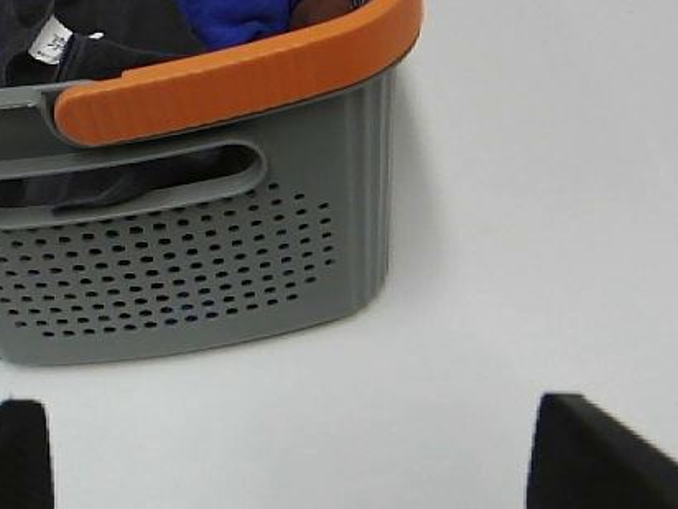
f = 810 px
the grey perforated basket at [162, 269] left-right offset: 2 inches to the left.
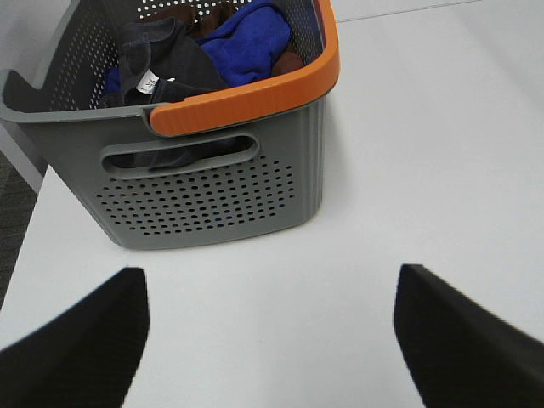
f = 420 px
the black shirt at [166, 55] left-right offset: 5 inches to the left.
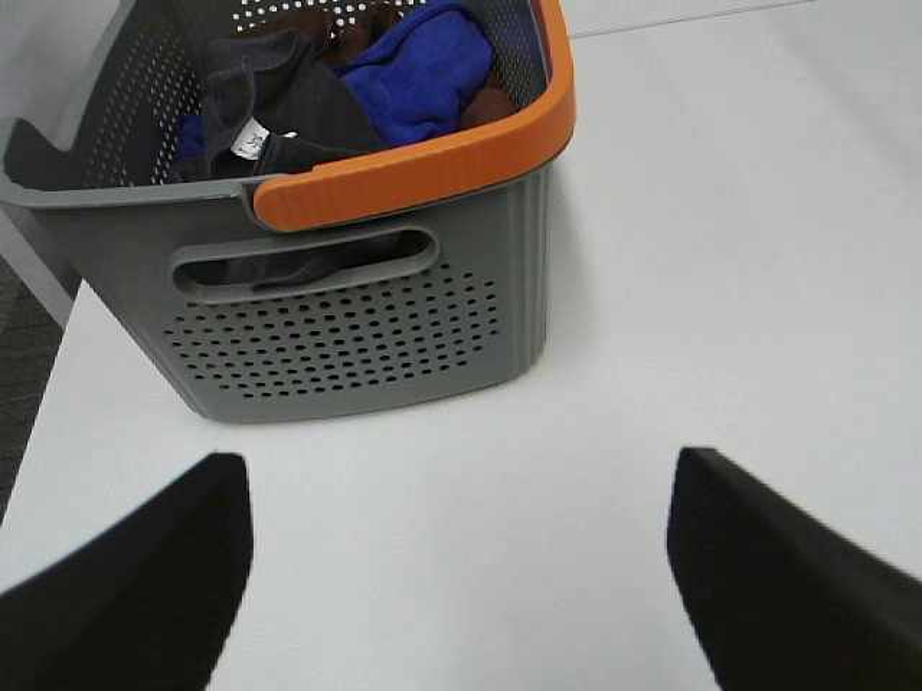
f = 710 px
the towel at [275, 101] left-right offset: 5 inches to the left.
